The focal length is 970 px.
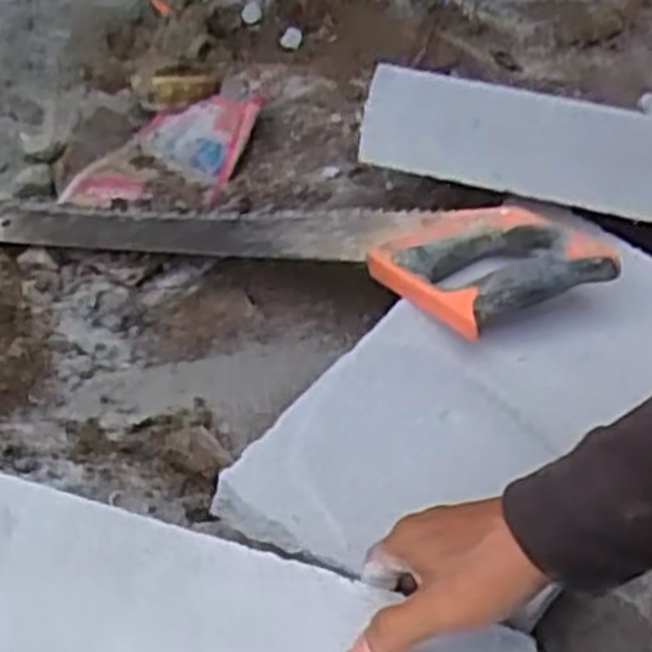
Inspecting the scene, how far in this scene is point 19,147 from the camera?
3.197ft

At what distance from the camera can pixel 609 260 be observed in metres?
0.662

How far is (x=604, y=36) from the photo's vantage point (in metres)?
1.079

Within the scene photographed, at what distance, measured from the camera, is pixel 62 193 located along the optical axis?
3.035 feet

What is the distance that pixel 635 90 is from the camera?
1026 mm

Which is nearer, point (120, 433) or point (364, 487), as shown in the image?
point (364, 487)

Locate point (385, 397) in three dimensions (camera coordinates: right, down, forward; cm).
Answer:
(4.0, 4.8, 65.0)

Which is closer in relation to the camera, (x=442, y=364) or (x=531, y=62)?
(x=442, y=364)

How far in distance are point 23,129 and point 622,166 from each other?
598mm

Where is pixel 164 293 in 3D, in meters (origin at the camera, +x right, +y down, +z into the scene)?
(-0.137, -0.028, 0.822)

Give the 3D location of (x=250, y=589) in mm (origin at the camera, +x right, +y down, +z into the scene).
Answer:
(-40, 139, 507)

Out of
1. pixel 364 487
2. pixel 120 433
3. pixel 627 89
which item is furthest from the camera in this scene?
pixel 627 89

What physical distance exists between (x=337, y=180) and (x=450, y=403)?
32.0 cm

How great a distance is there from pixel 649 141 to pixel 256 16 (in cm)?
57.1

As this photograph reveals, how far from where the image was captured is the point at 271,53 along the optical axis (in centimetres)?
109.7

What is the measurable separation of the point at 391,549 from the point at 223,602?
0.091 meters

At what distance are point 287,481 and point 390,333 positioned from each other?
140 millimetres

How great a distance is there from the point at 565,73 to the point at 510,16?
11.9cm

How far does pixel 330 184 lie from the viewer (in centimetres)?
89.7

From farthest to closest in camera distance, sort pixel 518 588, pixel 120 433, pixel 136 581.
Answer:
pixel 120 433, pixel 136 581, pixel 518 588

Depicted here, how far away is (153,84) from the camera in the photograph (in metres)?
0.967

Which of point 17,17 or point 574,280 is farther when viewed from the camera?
point 17,17

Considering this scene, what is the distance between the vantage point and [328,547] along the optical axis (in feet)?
1.922
